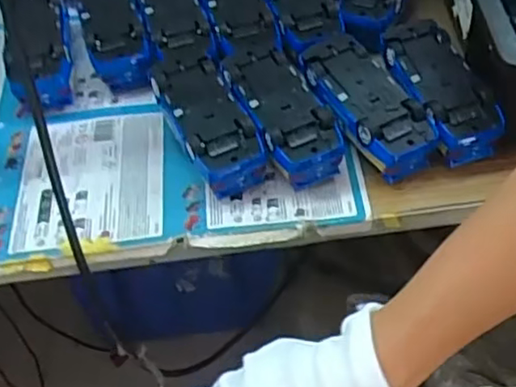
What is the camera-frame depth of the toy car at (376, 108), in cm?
49.3
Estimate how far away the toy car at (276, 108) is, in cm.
49.2
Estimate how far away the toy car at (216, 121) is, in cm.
49.3
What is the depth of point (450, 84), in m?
0.480
